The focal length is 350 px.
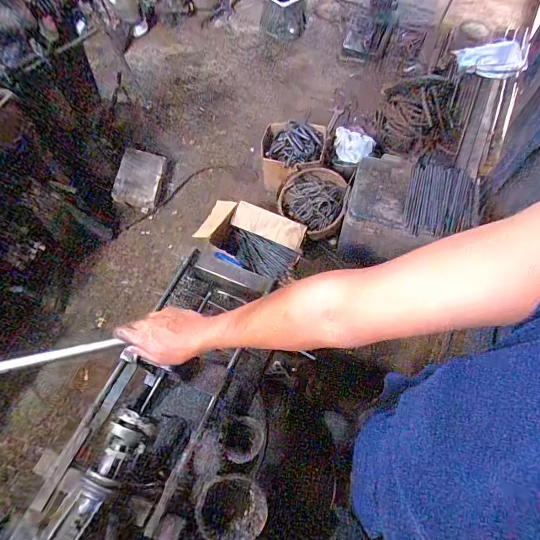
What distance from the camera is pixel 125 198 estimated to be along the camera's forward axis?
170.4 centimetres

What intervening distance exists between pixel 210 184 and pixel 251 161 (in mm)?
326

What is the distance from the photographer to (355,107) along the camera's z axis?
2066 millimetres

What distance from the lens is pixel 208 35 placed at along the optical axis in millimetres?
2496

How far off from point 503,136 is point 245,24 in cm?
184.1

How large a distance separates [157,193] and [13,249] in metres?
0.635

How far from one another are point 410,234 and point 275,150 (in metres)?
0.723

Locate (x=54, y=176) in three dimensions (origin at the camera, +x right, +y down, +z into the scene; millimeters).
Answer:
(-846, -368, 1464)

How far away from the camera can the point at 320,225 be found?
59.97 inches

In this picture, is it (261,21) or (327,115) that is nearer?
(327,115)

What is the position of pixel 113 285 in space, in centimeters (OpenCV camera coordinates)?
(-65.9, 6.9, 153.1)

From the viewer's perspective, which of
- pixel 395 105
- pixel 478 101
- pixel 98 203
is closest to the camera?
pixel 98 203

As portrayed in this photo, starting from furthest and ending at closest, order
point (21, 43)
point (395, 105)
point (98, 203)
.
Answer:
1. point (395, 105)
2. point (98, 203)
3. point (21, 43)

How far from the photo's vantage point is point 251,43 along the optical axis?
2.449m

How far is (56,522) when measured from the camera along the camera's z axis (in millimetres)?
553

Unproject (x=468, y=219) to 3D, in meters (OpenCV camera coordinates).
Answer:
(0.772, -0.195, 1.313)

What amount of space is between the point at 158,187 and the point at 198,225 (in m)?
0.259

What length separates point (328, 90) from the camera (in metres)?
2.060

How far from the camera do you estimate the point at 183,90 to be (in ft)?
7.169

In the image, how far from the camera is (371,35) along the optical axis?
2272 millimetres

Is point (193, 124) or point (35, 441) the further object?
point (193, 124)

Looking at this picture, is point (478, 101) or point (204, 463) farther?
point (478, 101)

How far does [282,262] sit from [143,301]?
0.630m
